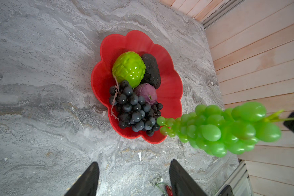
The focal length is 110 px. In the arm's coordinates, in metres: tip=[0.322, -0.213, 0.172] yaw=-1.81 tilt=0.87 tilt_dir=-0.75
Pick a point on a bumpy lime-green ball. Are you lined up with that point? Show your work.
Bumpy lime-green ball: pixel (129, 69)
Spot straight below the gripper: (93, 149)
Offset right in the picture ≈ 0.042 m
Offset up in the picture ≈ 0.143 m
Picture right, in the arm's axes = (cos(yaw), sin(yaw)) = (cos(-1.81), sin(-1.81)) = (-0.237, -0.972)
Picture up, in the arm's axes = (-sin(yaw), cos(yaw)) = (0.972, -0.237)
Move = offset right × picture right + offset up × picture up = 0.042 × (-0.237, -0.972) + 0.143 × (0.972, -0.237) = (0.129, -0.075) m
Target = tip + move = (0.322, -0.213) + (0.129, -0.075) = (0.451, -0.288) m
Length of the move = √(0.129² + (-0.075)²) = 0.149 m
Lined up (within 0.02 m)? 0.149 ≥ 0.02, so no
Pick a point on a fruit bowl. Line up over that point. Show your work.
Fruit bowl: pixel (173, 96)
Spot straight below the gripper: (93, 149)
Offset right in the picture ≈ 0.205 m
Offset up in the picture ≈ 0.125 m
Picture right, in the arm's axes = (cos(yaw), sin(yaw)) = (cos(-1.81), sin(-1.81)) = (-0.237, -0.972)
Picture up, in the arm's axes = (-sin(yaw), cos(yaw)) = (0.972, -0.237)
Move = offset right × picture right + offset up × picture up = 0.205 × (-0.237, -0.972) + 0.125 × (0.972, -0.237) = (0.073, -0.229) m
Target = tip + move = (0.322, -0.213) + (0.073, -0.229) = (0.395, -0.442) m
Length of the move = √(0.073² + (-0.229)²) = 0.240 m
Lined up already (within 0.02 m)? 0.240 ≥ 0.02, so no
